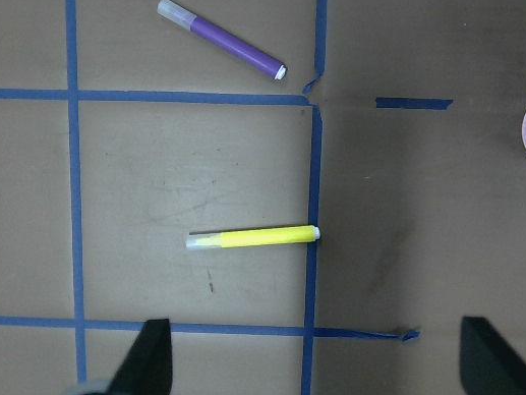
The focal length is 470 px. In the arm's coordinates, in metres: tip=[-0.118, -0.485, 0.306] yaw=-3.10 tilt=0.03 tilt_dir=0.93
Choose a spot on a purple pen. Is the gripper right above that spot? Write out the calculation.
Purple pen: pixel (169, 9)
Where the gripper would land: (300, 170)
Offset right in the image ≈ -0.123 m
Offset up in the image ≈ 0.156 m
Image right, in the arm's axes = (cos(yaw), sin(yaw)) = (cos(-3.10), sin(-3.10)) = (-0.999, -0.042)
Image up, in the arm's axes = (-sin(yaw), cos(yaw)) = (0.042, -0.999)
Move = offset right × image right + offset up × image up = -0.123 × (-0.999, -0.042) + 0.156 × (0.042, -0.999) = (0.129, -0.151) m
New position = tip + move = (-0.118, -0.485) + (0.129, -0.151) = (0.011, -0.636) m
Length of the move = √(0.129² + (-0.151)²) = 0.199 m
Lined up (within 0.02 m)? 0.199 ≥ 0.02, so no
